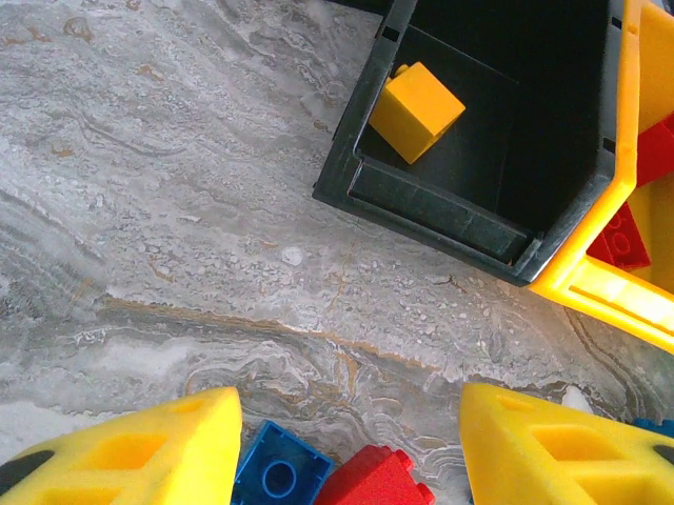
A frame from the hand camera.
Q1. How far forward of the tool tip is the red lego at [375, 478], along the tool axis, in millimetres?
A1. 38 mm

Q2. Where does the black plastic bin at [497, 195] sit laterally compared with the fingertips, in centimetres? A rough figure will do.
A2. 9 cm right

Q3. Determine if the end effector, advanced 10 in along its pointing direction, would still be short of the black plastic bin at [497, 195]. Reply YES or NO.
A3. NO

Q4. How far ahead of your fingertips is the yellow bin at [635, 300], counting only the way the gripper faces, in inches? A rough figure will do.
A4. 4 in

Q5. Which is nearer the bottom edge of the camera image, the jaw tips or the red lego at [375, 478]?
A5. the red lego at [375, 478]

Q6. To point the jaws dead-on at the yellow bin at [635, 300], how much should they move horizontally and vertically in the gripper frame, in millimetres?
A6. 149 mm right / 41 mm down

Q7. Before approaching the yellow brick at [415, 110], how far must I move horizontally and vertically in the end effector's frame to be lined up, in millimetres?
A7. 36 mm right / 45 mm up

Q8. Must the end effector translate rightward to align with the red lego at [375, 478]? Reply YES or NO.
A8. YES

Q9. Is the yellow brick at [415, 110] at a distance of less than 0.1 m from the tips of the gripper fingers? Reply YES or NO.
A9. NO

